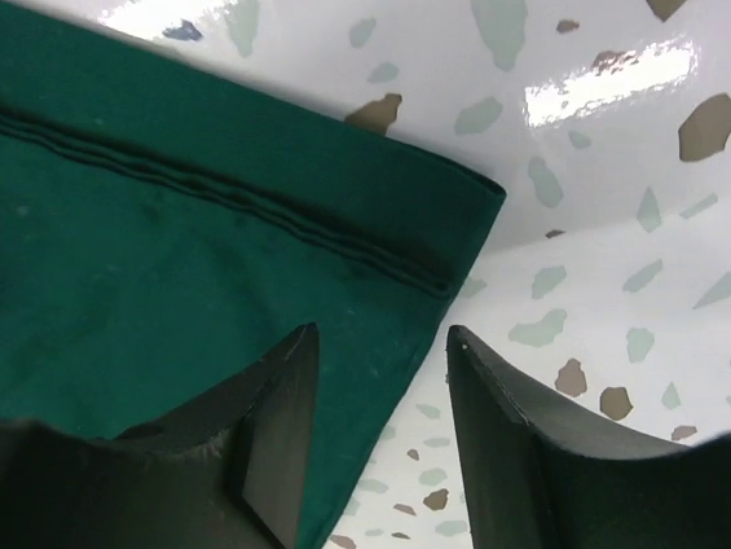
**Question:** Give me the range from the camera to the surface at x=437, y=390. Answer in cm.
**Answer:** It's about 20.7 cm away.

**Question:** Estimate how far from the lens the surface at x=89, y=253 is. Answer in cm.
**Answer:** Its depth is about 18.6 cm.

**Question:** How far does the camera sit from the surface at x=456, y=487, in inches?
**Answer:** Around 9.7 in.

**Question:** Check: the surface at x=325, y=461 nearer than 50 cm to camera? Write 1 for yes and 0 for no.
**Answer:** 1

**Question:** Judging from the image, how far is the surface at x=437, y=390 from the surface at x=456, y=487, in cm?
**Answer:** About 7.0 cm, straight-line.

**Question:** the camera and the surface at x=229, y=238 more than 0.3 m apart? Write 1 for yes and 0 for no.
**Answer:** 0

